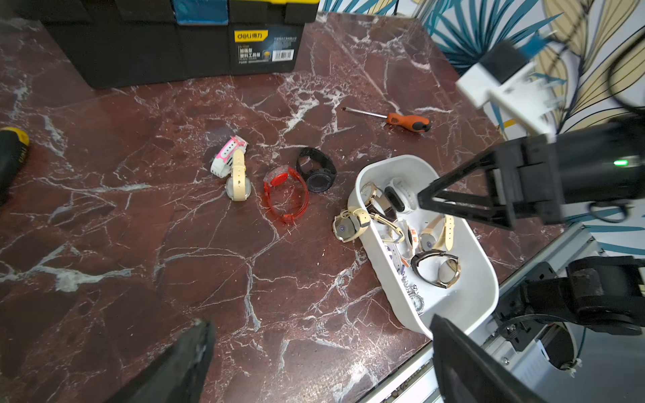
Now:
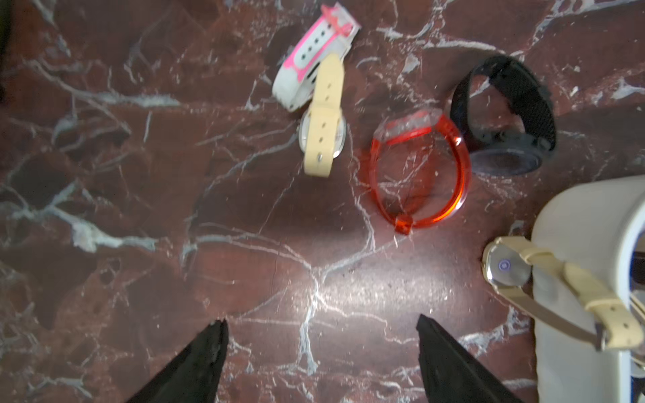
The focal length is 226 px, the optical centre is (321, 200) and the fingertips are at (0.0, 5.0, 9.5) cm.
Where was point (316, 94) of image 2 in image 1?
[233, 162]
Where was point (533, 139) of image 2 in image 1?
[324, 169]
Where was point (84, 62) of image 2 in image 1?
[84, 174]
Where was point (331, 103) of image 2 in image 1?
[240, 164]
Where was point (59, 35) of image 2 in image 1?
[66, 162]
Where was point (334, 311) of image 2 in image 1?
[264, 280]
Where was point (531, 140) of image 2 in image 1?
[323, 169]
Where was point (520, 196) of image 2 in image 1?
[339, 199]
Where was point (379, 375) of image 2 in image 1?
[301, 314]
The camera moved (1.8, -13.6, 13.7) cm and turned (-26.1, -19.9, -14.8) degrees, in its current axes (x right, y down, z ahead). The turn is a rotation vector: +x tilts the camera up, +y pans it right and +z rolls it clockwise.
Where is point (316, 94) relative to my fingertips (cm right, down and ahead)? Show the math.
Same point in image 1: (233, 162)
Lens distortion: small
With the camera's turn undone = (233, 162) rotated by (26.1, 19.9, 14.8) degrees = (335, 30)
Shift in y = 30 - 94 = -64 px
Pixels from centre = 30 - 200 = -170 px
Depth = (focal length * move down - pixels from centre * move ahead) / shift = (226 * (-13.6) - (-170) * 13.7) / (-64) = (-3073.6 - (-2329)) / (-64) = -744.6 / (-64) = 11.6 cm
Right of the camera ≈ -0.3 cm
Down from the camera ≈ -5.1 cm
Offset = (right, down, depth) - fingertips = (-0.3, -5.1, 11.6) - (0.0, 5.0, 9.5) = (-0.3, -10.1, 2.1) cm
Between the fingers? no
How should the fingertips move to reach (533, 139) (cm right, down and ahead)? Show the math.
Same point in image 1: (324, 169)
Lens distortion: small
With the camera's turn undone = (324, 169) rotated by (26.1, 19.9, 14.8) degrees = (443, 55)
Shift in x = 443 - 533 = -90 px
Pixels from centre = 443 - 321 = 122 px
Depth = (focal length * move right - pixels from centre * move ahead) / shift = (226 * 1.8 - 122 * 13.7) / (-90) = (406.8 - 1671.4) / (-90) = -1264.6 / (-90) = 14.1 cm
Right of the camera ≈ 13.3 cm
Down from the camera ≈ -3.5 cm
Offset = (right, down, depth) - fingertips = (13.3, -3.5, 14.1) - (0.0, 5.0, 9.5) = (13.3, -8.5, 4.6) cm
Between the fingers? no
